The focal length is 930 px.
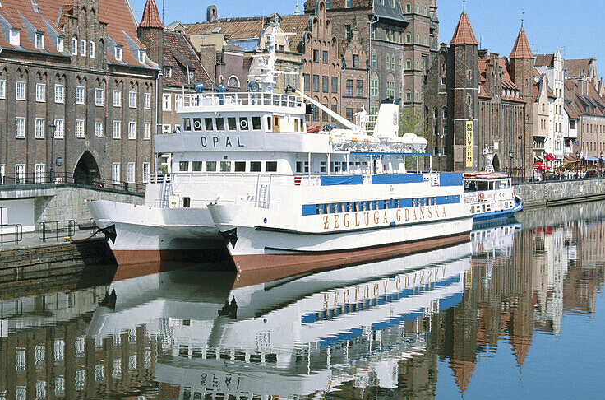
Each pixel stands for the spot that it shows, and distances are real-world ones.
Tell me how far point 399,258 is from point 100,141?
21.2 metres

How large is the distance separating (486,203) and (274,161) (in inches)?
1361

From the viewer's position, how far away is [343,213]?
4814 centimetres

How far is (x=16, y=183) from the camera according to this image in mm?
50950

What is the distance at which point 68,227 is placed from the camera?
48693mm

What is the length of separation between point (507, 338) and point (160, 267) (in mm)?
19310

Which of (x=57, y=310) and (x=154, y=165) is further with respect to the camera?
(x=154, y=165)

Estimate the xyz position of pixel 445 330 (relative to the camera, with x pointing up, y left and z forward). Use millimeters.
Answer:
(-4864, -5329, 35191)

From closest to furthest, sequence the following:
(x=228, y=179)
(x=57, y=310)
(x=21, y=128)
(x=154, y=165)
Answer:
(x=57, y=310) → (x=228, y=179) → (x=21, y=128) → (x=154, y=165)

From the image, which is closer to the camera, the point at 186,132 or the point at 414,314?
the point at 414,314

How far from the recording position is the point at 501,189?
259ft

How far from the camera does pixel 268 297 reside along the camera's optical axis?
39.9 meters

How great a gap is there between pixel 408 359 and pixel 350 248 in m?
18.7

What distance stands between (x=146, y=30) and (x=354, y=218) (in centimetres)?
2506

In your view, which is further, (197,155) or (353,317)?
(197,155)

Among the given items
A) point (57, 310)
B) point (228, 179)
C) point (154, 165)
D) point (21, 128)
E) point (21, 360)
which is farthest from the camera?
point (154, 165)

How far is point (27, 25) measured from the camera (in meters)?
55.2

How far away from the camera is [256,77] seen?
158 feet

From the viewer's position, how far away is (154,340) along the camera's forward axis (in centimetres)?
3241

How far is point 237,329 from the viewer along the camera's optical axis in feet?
113

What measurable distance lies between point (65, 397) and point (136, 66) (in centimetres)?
3999

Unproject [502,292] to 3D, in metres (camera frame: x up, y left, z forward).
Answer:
(-4.27, -9.26, 43.53)

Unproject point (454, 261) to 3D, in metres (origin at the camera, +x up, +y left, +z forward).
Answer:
(-3.44, -8.54, 52.91)
